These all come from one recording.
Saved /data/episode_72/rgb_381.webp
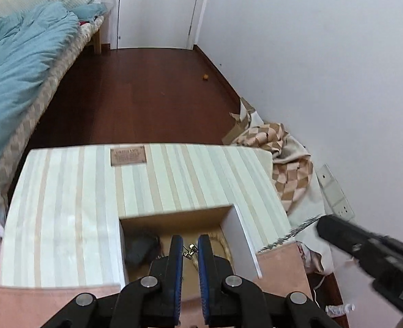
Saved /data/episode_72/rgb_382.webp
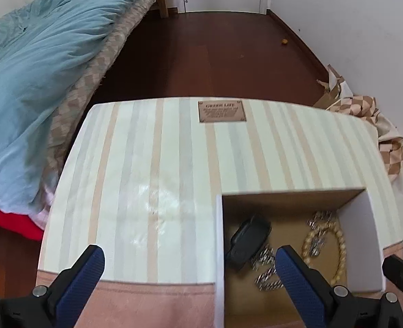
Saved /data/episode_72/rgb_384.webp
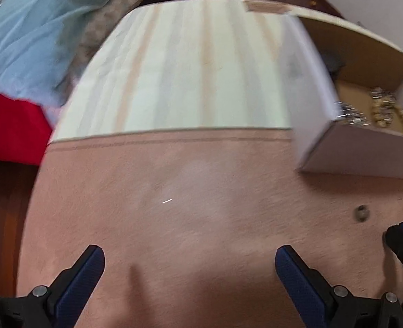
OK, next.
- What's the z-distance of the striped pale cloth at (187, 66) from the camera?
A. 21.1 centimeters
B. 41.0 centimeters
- A.
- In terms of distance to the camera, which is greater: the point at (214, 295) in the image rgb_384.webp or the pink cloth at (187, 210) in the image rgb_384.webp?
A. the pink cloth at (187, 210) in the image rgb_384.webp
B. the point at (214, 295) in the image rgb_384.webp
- A.
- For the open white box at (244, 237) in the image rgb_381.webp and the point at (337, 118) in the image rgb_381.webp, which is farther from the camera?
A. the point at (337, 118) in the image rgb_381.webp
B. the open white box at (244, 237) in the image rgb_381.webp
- A.
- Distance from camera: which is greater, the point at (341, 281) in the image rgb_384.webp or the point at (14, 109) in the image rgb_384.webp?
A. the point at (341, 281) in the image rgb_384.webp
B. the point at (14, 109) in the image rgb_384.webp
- B.
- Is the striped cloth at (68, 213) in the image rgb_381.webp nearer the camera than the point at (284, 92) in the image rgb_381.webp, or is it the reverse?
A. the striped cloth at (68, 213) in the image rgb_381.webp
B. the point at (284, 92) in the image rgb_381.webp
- A.
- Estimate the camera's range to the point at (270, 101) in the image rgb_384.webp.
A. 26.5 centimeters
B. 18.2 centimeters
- B.
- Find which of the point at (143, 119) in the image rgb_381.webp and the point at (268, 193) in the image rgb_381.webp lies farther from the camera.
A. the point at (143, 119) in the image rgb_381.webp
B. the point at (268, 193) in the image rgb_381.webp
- A.
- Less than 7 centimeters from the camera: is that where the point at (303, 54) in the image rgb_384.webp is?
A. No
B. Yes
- A.
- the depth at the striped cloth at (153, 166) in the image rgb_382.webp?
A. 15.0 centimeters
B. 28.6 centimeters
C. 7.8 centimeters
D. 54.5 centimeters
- B.
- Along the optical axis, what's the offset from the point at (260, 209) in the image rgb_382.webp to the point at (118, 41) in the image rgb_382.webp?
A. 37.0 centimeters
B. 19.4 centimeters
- A.
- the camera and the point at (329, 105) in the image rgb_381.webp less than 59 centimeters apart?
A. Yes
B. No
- B.
